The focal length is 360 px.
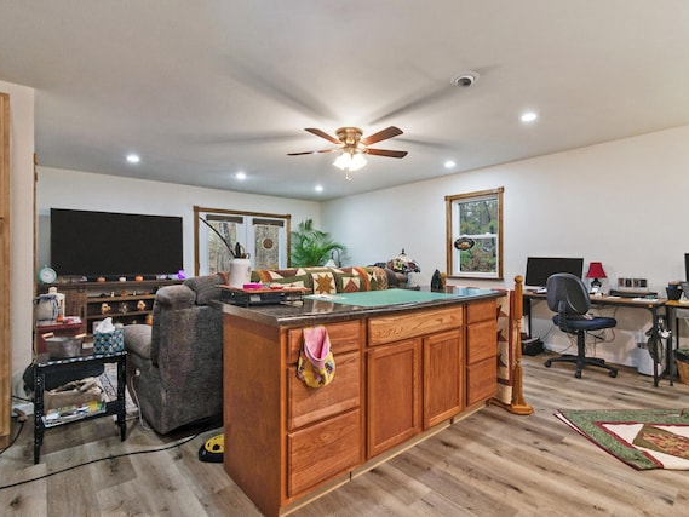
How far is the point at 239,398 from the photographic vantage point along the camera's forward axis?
72.6 inches

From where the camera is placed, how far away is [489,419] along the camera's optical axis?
262 centimetres

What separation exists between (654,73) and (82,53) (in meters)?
3.82

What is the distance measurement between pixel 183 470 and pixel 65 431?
1141mm

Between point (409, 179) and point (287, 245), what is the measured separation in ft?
10.00

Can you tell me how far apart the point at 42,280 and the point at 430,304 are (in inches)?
207

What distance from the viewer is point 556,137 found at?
3.83 m

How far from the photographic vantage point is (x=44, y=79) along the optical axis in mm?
2679

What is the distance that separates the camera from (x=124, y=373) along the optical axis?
2390 millimetres

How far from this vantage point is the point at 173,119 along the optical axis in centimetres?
340

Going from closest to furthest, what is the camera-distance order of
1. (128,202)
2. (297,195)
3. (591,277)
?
(591,277) → (128,202) → (297,195)

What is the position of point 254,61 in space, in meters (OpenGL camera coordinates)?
(-0.58, 1.29, -2.39)

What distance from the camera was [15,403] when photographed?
2.75m

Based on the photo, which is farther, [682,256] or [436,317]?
[682,256]

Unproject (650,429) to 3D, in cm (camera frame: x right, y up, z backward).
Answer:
(210, -117, -242)

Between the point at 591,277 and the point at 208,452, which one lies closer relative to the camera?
the point at 208,452

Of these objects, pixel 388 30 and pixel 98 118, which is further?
pixel 98 118

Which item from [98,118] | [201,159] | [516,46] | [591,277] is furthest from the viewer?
[201,159]

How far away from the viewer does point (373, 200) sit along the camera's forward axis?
22.5ft

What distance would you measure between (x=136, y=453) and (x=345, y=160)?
2.82m

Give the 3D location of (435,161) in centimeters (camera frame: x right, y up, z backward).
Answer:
(122, 130, -482)

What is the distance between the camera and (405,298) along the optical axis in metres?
2.33

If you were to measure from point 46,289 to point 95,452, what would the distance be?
365 centimetres
